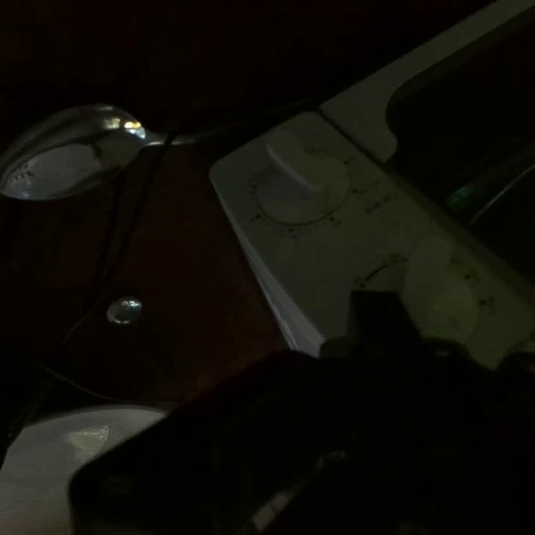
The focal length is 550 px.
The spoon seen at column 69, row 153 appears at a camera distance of 0.212 m.
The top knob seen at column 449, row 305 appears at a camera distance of 0.181 m.
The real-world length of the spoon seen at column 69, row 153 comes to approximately 0.059 m.
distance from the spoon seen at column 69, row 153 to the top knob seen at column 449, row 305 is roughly 0.152 m
